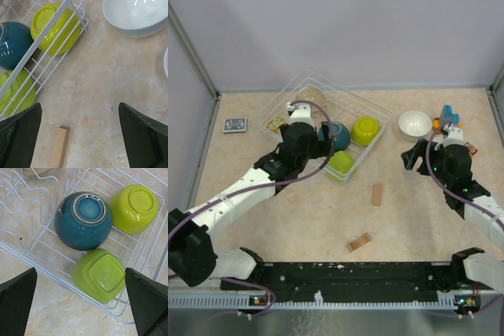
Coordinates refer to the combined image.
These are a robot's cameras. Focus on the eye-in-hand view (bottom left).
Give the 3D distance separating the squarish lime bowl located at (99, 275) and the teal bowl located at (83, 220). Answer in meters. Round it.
~0.10 m
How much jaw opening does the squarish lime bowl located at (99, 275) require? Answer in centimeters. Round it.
9 cm or so.
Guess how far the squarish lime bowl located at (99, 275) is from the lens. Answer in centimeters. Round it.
27 cm or so.
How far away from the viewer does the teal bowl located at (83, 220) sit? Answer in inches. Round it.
10 in from the camera.
